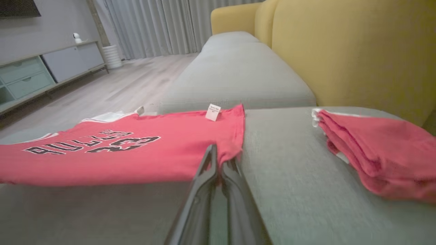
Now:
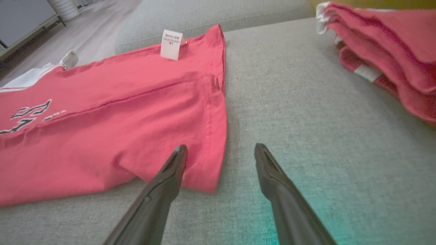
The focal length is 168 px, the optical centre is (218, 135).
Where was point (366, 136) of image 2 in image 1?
[340, 200]
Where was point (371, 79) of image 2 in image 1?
[347, 162]
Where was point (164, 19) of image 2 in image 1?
[201, 91]
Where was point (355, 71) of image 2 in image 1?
[337, 155]
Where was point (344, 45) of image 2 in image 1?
[328, 138]
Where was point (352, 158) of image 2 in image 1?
[330, 212]
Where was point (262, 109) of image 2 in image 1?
[273, 173]
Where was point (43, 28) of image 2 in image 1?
[90, 71]
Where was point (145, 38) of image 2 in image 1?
[185, 102]
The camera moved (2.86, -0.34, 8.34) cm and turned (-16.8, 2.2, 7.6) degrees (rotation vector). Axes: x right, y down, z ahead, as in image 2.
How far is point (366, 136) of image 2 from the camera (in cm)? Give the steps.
In image 1: (340, 200)
Lens distortion: too large to triangulate
Depth ≈ 11.5 cm
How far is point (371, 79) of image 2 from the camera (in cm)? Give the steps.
In image 1: (347, 162)
Lens distortion: too large to triangulate
Depth ≈ 14.3 cm
